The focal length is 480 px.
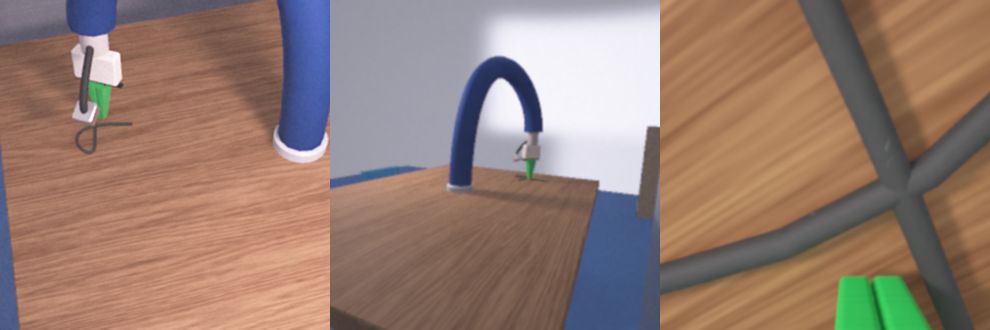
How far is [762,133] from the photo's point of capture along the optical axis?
0.080m

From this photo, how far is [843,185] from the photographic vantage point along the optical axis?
8.6 cm

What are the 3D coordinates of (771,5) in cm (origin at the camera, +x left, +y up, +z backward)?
(0.8, 2.3, -7.0)

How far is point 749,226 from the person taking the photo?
89 mm

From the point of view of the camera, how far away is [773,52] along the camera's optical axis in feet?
0.241

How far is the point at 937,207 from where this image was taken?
0.090 metres

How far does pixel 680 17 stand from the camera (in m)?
0.070

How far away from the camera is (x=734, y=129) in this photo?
0.260 ft

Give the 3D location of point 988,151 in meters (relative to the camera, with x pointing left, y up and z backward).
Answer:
(-0.028, 0.002, -0.085)

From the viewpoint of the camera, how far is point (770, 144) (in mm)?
81

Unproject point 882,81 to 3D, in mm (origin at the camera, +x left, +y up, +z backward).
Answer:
(-9, 13, -77)

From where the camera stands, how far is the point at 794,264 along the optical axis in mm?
94
